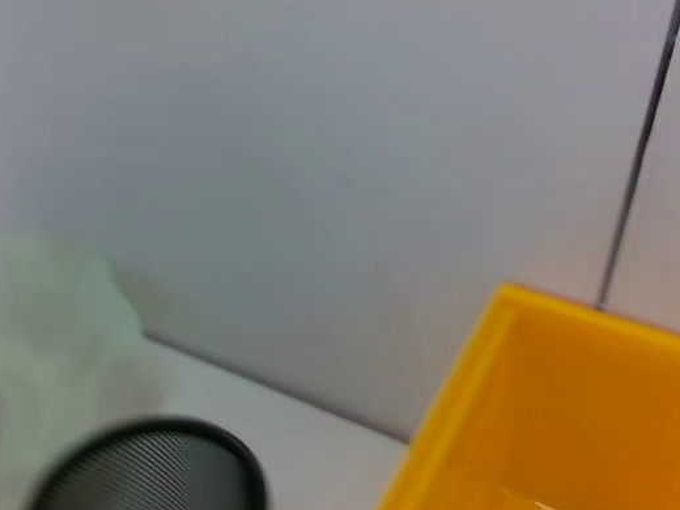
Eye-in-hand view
Question: what depth is the spot at pixel (254, 226) at
[metres] Digits only.
Answer: 0.395

Question: what depth is the spot at pixel (562, 430) at
[metres] Digits only.
Answer: 0.354

Question: what depth is the spot at pixel (181, 331) at
[metres] Digits only.
Answer: 0.469

Question: what depth is the spot at pixel (518, 247) at
[metres] Digits only.
Answer: 0.331

Question: what depth is the spot at pixel (89, 326) at
[metres] Digits only.
Answer: 0.442

